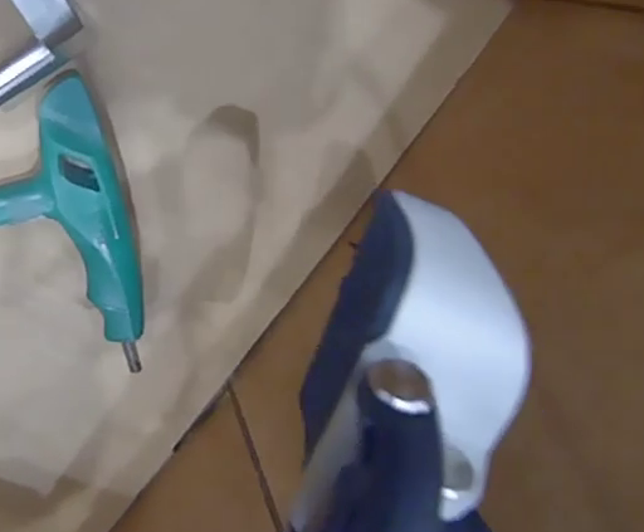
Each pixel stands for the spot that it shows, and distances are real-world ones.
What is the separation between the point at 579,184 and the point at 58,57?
112 mm

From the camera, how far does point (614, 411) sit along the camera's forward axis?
0.380ft

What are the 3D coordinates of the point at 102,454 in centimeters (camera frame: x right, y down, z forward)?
(-7.6, 6.8, 20.5)

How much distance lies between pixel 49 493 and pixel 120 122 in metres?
0.143

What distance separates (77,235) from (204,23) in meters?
0.064

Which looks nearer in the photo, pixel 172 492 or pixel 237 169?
pixel 237 169

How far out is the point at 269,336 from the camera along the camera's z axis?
20.1 cm

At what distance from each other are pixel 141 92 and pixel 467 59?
0.088 m

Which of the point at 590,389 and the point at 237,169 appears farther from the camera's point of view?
the point at 237,169

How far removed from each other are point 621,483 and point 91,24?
140 mm

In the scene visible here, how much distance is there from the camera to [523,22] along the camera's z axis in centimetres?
16.3

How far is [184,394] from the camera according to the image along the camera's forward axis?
0.664 ft

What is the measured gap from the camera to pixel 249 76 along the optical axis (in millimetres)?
157

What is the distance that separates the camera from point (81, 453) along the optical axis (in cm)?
20.2

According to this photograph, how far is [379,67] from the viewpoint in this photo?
16.9 cm

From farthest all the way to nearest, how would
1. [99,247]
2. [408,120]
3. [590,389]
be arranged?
[408,120] → [99,247] → [590,389]

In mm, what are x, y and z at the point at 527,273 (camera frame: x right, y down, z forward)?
(40, 1, 138)

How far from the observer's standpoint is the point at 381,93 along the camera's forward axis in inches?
6.80

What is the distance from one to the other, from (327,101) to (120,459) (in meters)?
0.141

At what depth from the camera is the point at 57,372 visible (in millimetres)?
182

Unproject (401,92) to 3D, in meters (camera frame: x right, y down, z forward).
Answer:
(0.021, -0.047, 0.174)

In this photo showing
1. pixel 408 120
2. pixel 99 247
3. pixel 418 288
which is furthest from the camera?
pixel 408 120

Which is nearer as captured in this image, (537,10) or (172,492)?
(537,10)
